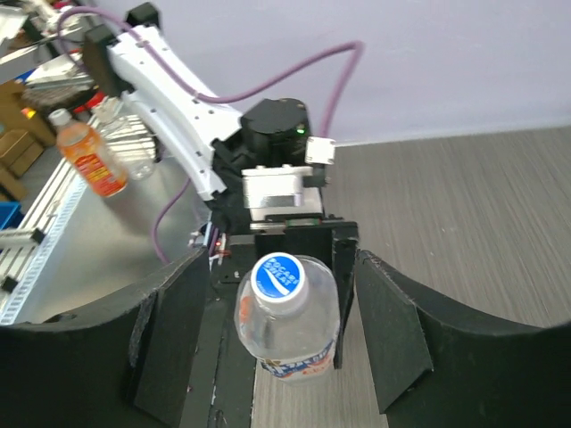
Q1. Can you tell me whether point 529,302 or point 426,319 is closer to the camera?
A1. point 426,319

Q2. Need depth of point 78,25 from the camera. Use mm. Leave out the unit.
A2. 581

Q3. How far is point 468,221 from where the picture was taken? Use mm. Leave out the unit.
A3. 612

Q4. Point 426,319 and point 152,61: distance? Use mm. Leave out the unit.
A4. 433

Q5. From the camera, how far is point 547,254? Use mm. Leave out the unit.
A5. 550

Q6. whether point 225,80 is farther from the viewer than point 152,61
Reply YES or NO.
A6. YES

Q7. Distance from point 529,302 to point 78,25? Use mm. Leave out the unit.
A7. 841

